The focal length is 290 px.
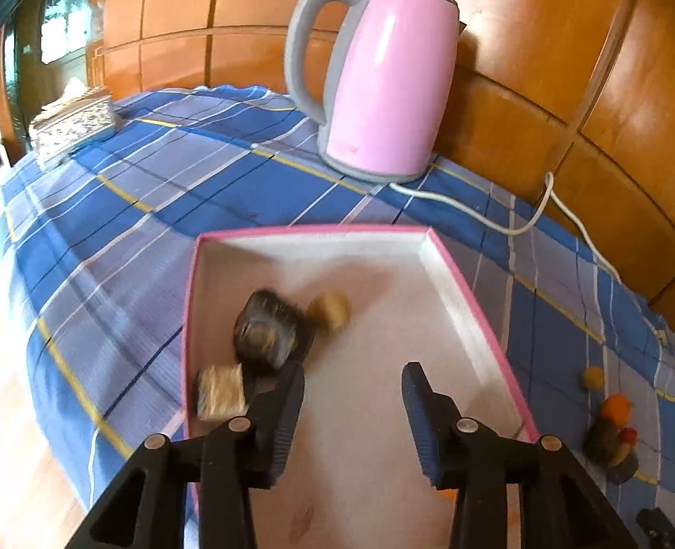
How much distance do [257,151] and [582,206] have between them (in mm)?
518

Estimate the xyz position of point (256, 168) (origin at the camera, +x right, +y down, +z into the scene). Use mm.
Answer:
(-95, -124, 316)

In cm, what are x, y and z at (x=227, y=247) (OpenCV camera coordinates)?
(-8.0, -2.0, 20.1)

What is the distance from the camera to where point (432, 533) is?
0.355ft

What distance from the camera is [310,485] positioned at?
12.3 centimetres

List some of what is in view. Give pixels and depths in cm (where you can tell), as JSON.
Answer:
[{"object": "blurred dark fruit", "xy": [266, 336], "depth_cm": 15.1}, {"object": "pink kettle", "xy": [382, 80], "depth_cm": 24.2}, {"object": "tissue box", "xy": [70, 123]}]

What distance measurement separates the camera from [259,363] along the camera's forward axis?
15.0 cm

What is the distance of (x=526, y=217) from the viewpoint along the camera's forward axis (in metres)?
0.364

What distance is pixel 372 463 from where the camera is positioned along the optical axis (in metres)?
0.136

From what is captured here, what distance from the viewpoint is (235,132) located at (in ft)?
1.241

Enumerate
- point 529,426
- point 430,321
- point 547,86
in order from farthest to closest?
point 547,86 → point 430,321 → point 529,426

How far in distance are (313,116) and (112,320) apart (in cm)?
28.2

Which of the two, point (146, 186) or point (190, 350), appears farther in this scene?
point (146, 186)

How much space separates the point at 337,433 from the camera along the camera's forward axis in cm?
14.6

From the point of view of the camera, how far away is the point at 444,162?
15.94 inches

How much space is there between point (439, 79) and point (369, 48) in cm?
8.1

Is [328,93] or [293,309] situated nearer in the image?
[293,309]

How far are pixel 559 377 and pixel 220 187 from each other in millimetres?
388
